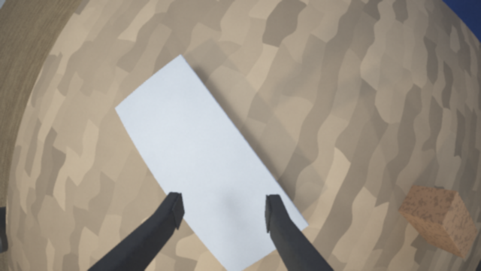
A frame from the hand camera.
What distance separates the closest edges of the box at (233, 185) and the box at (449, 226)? 115 mm
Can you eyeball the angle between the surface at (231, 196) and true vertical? 90 deg
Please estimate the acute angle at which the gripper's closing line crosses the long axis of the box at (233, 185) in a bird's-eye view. 53 deg
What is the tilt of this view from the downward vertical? 6 deg
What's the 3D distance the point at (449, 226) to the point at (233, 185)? 196 mm
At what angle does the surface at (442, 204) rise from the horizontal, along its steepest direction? 90 deg
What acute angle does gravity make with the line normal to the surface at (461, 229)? 0 deg
